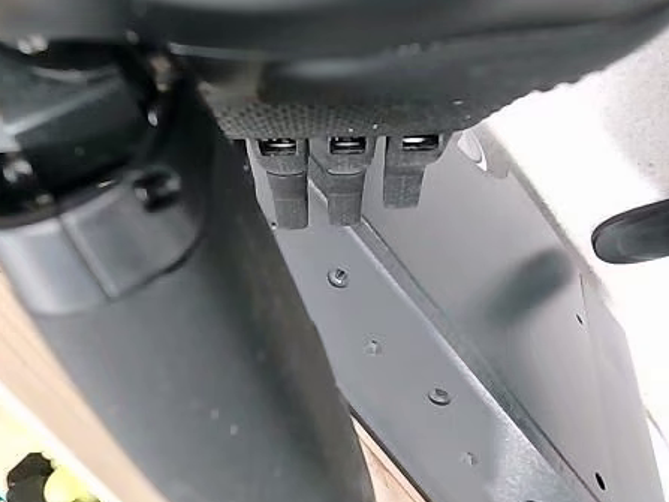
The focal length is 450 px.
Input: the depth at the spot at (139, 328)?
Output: 5.8 centimetres
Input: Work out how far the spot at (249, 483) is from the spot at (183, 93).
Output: 6.4 centimetres
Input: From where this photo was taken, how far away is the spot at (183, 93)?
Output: 6.0 centimetres
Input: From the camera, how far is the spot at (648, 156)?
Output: 59.3 centimetres
